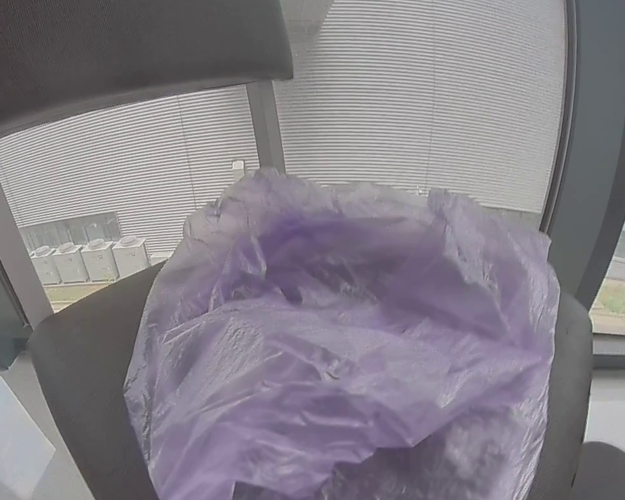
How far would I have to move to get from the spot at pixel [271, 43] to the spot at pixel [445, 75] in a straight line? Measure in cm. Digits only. 41
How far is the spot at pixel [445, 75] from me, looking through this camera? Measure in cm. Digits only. 65
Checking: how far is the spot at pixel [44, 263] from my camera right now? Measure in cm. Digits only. 73
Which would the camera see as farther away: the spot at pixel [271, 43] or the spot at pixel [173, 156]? spot at pixel [173, 156]
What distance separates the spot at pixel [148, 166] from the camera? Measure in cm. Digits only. 67
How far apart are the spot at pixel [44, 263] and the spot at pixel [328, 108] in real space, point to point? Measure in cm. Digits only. 81
